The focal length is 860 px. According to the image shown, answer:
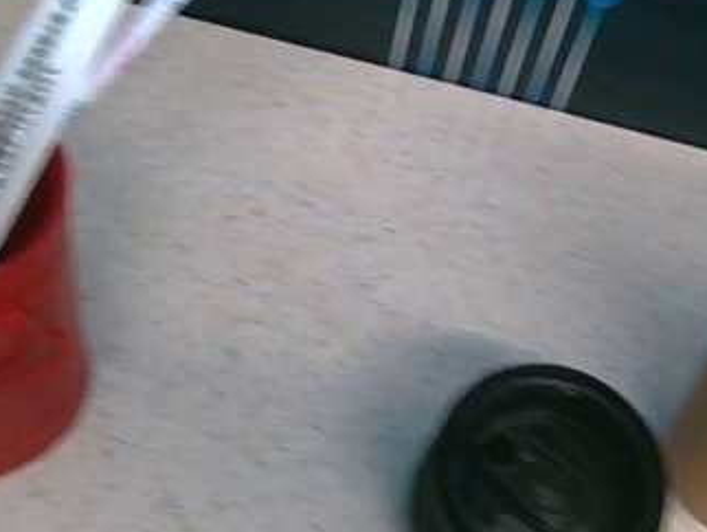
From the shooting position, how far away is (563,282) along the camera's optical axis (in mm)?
454

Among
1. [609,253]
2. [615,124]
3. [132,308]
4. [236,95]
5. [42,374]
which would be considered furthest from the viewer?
[615,124]

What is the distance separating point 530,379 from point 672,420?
0.119m

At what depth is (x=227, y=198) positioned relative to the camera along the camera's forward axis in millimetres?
458

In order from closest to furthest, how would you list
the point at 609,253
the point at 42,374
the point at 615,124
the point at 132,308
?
the point at 42,374 < the point at 132,308 < the point at 609,253 < the point at 615,124

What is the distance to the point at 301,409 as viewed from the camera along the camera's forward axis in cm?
37.8

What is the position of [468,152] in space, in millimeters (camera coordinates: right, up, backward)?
(71, 68, -515)

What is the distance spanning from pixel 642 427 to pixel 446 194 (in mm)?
205

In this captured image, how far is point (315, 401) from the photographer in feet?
1.256

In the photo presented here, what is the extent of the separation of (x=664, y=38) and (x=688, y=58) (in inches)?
0.84

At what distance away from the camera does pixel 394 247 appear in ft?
1.485

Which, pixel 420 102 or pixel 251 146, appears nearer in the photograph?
pixel 251 146

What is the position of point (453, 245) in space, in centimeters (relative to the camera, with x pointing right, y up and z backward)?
(5.5, 1.1, -46.1)

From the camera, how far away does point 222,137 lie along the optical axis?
49.1 centimetres

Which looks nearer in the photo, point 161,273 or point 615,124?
point 161,273

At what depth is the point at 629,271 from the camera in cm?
46.9

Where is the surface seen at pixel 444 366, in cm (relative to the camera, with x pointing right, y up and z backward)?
(4.4, -4.8, -40.6)

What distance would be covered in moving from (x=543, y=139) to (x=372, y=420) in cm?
24.4

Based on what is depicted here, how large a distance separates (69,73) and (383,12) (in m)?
0.291

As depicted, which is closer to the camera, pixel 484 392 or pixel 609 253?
pixel 484 392

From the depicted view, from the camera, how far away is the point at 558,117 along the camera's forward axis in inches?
21.81

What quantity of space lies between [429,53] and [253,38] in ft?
0.369

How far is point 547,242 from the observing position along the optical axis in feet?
1.554
